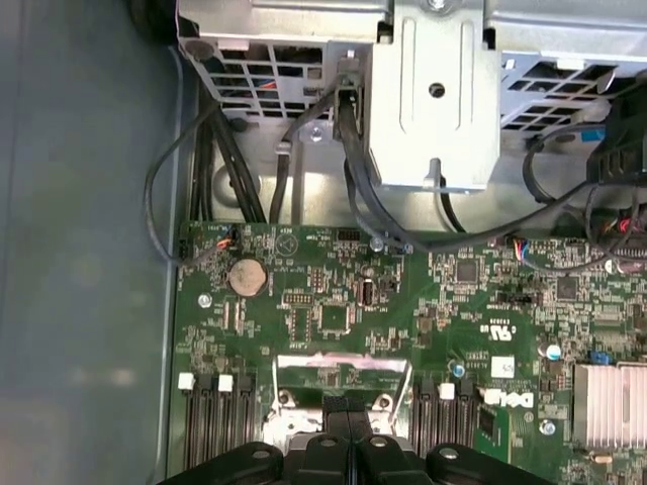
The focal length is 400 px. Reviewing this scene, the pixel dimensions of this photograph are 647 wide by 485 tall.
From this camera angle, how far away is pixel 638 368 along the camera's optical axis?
219mm

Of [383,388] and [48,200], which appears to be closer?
[48,200]

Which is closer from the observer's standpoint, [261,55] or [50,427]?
[50,427]

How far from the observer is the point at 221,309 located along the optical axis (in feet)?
0.732

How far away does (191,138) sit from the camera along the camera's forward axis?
23.7cm

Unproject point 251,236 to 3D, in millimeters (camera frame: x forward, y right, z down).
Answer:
(225, -39, -5)

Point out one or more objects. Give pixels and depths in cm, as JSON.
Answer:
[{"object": "cpu cover", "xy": [303, 362], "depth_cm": 22.2}, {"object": "drive cage", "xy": [436, 100], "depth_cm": 14.6}]

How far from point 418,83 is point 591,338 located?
182 millimetres

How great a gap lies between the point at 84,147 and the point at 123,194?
33mm

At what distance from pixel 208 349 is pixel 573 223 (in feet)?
0.740

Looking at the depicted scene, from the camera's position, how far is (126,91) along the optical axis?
0.528ft

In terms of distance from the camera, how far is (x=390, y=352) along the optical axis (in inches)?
8.81

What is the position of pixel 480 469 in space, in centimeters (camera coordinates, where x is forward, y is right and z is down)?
(9.8, 3.9, 5.5)

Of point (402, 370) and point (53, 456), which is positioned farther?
point (402, 370)

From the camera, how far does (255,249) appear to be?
0.738 feet

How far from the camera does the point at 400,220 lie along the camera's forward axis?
0.790 feet

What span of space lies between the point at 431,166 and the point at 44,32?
0.126 meters

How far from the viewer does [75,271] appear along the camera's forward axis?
131 mm
